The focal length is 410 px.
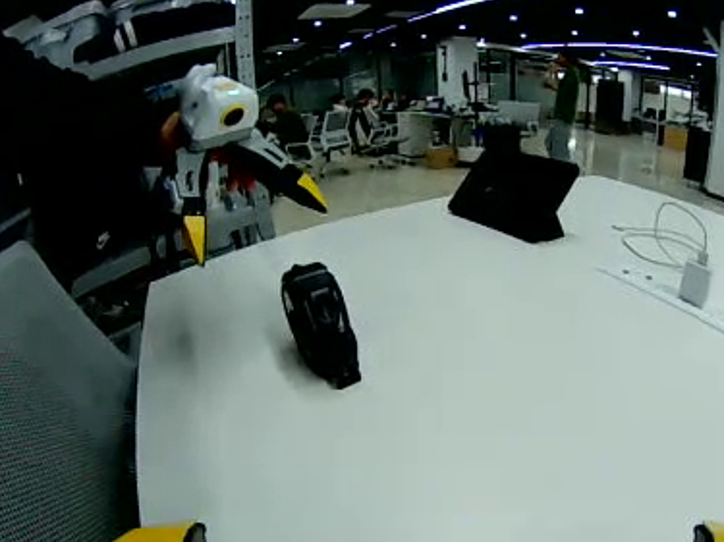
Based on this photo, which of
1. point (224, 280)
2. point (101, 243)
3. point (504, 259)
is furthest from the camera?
point (101, 243)

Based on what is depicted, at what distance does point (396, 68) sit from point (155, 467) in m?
7.07

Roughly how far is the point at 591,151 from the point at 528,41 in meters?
2.56

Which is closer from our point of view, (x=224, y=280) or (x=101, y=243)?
(x=224, y=280)

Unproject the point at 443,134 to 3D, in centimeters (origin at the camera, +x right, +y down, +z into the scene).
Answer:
(103.1, -189.8, 531.8)

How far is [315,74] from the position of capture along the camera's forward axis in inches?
246.70

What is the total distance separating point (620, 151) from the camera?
4835mm

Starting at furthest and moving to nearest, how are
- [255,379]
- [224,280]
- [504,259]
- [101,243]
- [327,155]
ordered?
[327,155]
[101,243]
[224,280]
[504,259]
[255,379]

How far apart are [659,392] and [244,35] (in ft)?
3.99

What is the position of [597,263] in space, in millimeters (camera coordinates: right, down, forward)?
(329, -20, 512)

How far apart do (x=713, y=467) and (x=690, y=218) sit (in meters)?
0.74

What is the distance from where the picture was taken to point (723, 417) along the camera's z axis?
0.22 m

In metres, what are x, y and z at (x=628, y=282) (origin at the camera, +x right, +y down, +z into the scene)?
(0.341, 0.004, 0.451)

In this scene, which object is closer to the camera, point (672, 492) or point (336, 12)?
point (672, 492)

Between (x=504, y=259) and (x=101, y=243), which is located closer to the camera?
(x=504, y=259)

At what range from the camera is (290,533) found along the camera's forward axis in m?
0.22

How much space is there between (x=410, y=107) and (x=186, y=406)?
5990 millimetres

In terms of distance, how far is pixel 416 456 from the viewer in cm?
26.1

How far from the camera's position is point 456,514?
212 millimetres

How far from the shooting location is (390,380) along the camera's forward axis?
0.34 meters

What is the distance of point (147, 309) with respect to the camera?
56.3 centimetres

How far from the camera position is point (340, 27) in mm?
6031

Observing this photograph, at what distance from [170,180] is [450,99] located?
6398 millimetres
